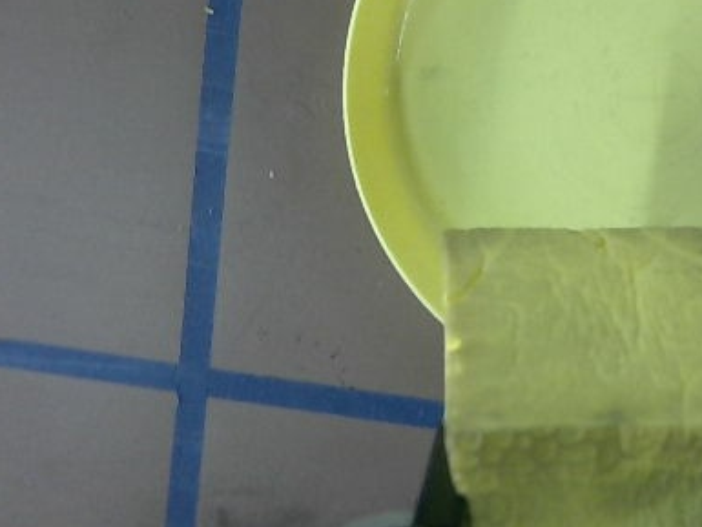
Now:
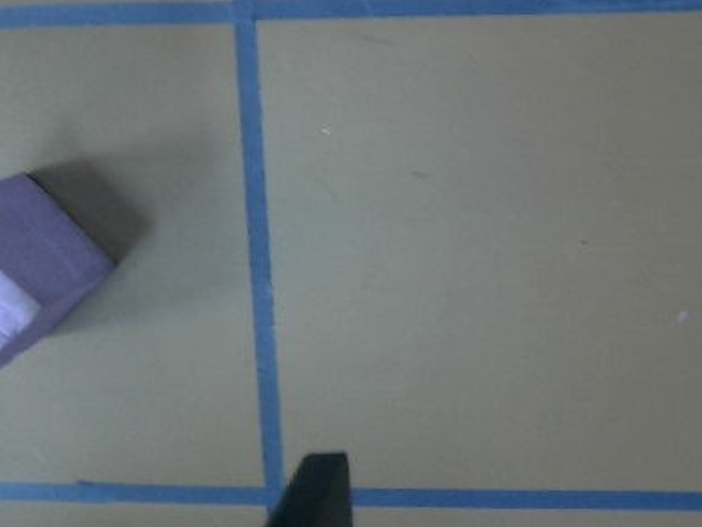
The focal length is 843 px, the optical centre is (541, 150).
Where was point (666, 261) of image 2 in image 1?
out of view
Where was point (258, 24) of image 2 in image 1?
out of view
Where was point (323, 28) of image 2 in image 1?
out of view
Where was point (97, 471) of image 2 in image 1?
out of view
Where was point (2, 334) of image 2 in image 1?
out of view
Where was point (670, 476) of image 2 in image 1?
out of view
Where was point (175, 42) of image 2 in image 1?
out of view
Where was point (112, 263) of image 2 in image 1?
out of view
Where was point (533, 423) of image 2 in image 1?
out of view
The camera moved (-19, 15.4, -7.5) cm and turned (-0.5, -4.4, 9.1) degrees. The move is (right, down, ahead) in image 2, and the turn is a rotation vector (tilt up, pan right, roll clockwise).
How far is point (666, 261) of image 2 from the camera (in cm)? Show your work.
In image 1: out of view, so can't triangulate
Depth ≈ 38.7 cm
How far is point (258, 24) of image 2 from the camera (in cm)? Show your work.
In image 1: out of view, so can't triangulate
Depth ≈ 37.8 cm
